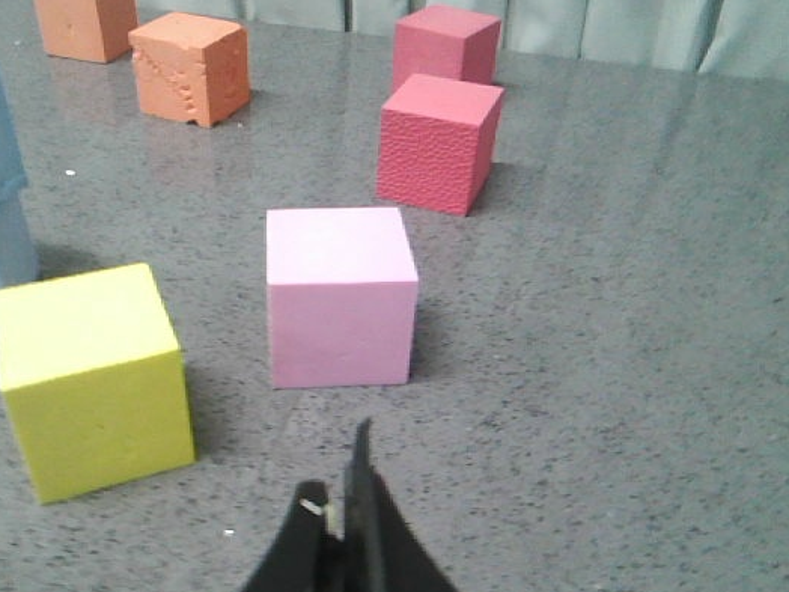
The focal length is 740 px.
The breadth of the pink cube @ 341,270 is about 0.061 metres.
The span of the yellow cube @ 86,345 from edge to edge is 0.060 metres.
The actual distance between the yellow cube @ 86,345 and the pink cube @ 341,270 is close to 0.105 metres.
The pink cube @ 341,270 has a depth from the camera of 0.307 metres.
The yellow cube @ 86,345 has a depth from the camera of 0.266 metres.
